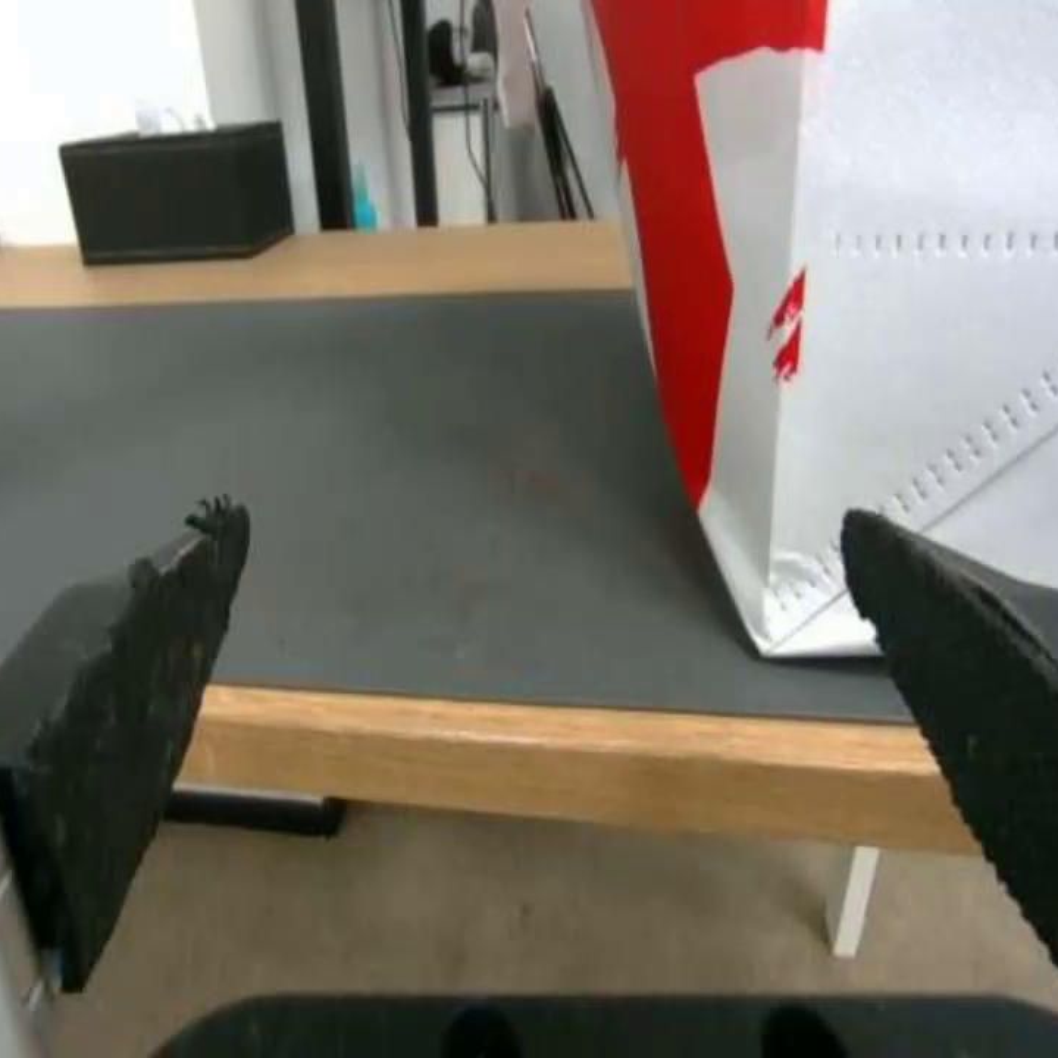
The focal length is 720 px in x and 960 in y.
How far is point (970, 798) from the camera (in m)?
0.096
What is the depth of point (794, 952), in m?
1.021
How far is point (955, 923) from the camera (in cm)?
103.5
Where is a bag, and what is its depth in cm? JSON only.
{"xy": [907, 215], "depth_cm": 20.2}
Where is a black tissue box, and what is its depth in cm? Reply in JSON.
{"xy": [181, 196], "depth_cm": 74.9}
